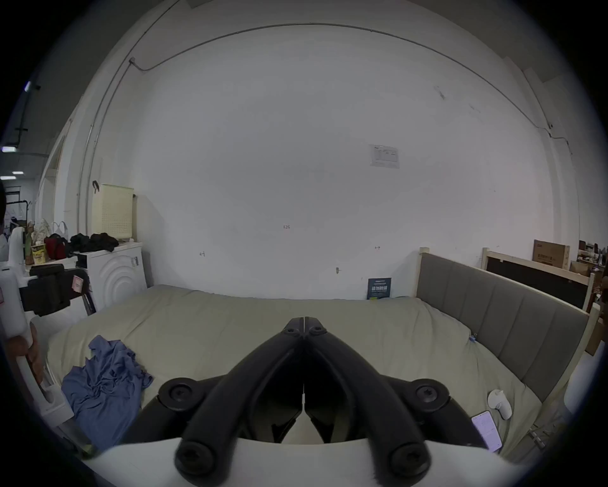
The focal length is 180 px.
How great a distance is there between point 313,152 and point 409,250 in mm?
956

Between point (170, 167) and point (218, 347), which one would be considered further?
point (170, 167)

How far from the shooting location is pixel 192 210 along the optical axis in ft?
3.846

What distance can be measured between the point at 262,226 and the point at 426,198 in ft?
3.915

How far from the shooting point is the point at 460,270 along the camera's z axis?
668mm

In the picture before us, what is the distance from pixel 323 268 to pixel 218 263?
0.745 metres

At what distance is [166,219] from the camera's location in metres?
1.187

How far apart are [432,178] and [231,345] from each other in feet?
5.291

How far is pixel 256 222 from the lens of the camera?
116.6 centimetres

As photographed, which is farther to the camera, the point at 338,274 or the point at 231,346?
the point at 338,274

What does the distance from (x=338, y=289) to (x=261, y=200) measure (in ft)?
2.616

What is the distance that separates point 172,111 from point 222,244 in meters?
1.427

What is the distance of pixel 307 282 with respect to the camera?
3.904 ft

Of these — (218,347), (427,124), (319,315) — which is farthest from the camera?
(427,124)

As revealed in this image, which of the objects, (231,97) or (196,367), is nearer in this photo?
(196,367)

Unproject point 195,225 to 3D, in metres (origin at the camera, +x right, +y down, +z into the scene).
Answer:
(-0.812, -0.136, 1.182)

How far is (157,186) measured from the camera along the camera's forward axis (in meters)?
1.160

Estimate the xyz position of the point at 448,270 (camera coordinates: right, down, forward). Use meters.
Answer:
(0.783, 0.146, 0.762)

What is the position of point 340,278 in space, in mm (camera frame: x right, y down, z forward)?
(248, 231, 1183)

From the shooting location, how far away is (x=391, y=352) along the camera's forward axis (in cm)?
55.7

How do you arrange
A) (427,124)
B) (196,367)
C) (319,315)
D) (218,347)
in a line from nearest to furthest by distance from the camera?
1. (196,367)
2. (218,347)
3. (319,315)
4. (427,124)

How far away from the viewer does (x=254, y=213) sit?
116.2 cm

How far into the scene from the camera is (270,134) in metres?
1.101
